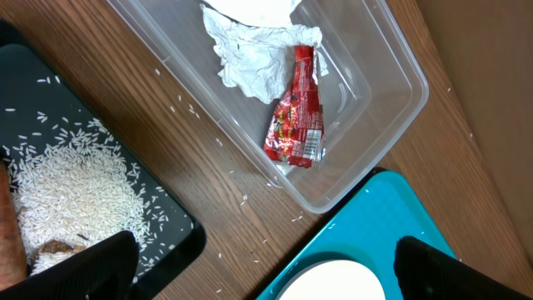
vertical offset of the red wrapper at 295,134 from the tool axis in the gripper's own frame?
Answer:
down 4.9 cm
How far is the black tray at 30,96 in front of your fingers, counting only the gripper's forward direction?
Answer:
17.0 cm
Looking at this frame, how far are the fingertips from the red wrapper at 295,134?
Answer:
22.8 cm
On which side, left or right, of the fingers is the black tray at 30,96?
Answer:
left
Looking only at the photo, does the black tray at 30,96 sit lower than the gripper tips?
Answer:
no
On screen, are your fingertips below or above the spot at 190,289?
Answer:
above
